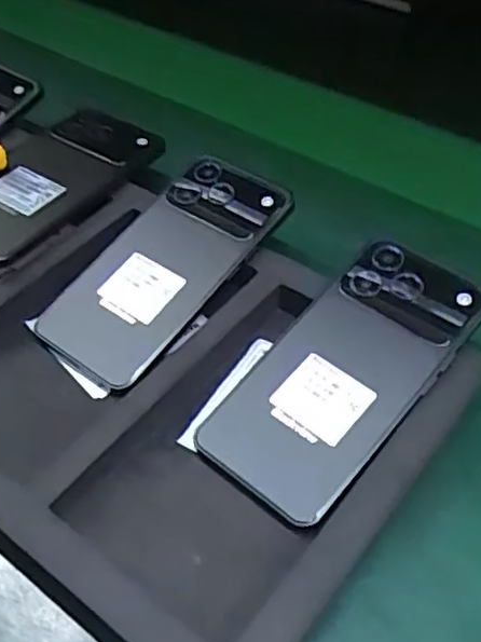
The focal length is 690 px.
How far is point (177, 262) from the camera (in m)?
0.397
